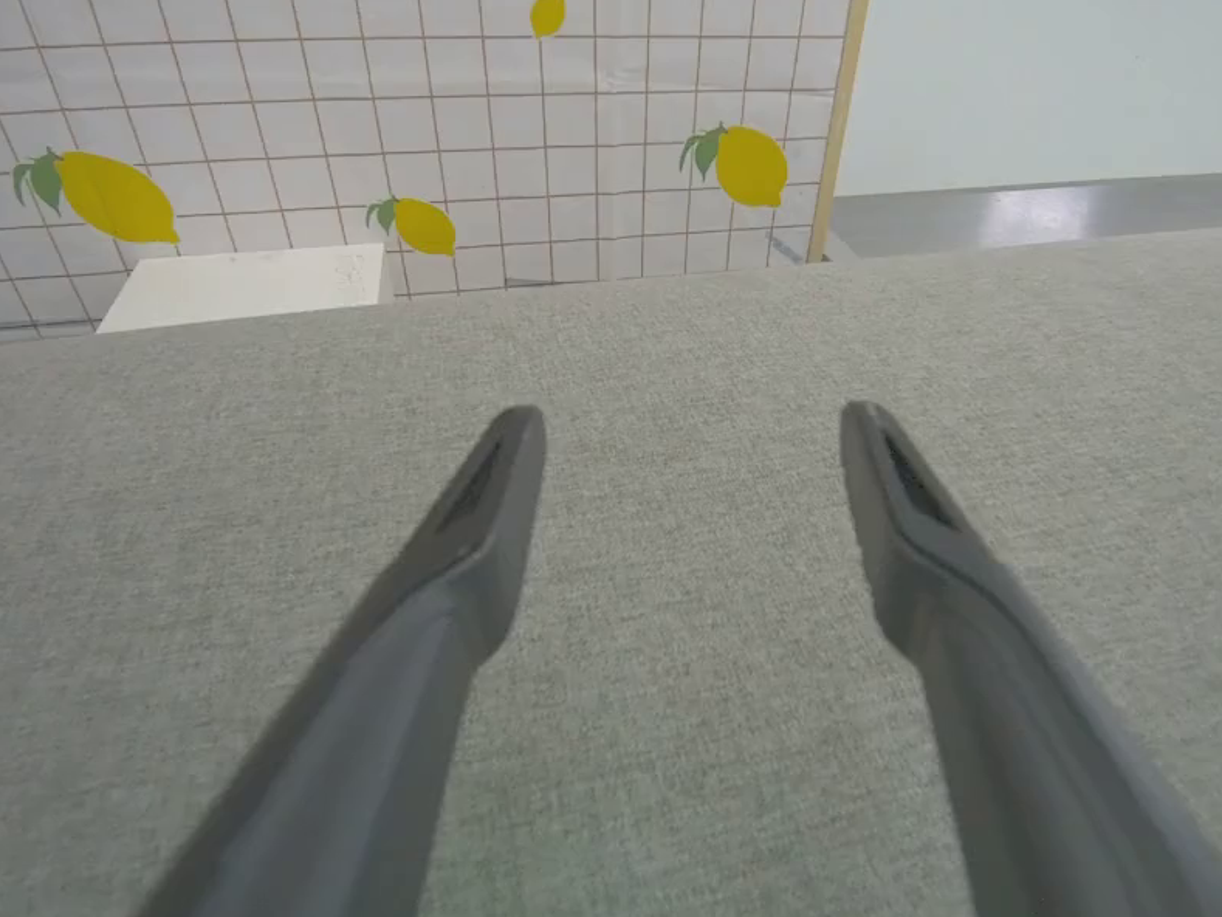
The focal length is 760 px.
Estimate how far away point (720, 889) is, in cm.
11.9
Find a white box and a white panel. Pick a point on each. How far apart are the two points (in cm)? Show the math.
White box: pixel (248, 287), depth ≈ 69.1 cm
White panel: pixel (1160, 0), depth ≈ 100.0 cm
Difference across the image ≈ 113.4 cm
Depth difference = 100.0 - 69.1 = 30.9 cm
Straight-line distance = √(difference across the image² + depth difference²) = √(113.4² + 30.9²) = 117.5 cm
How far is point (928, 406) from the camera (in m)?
0.225
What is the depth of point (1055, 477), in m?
0.199
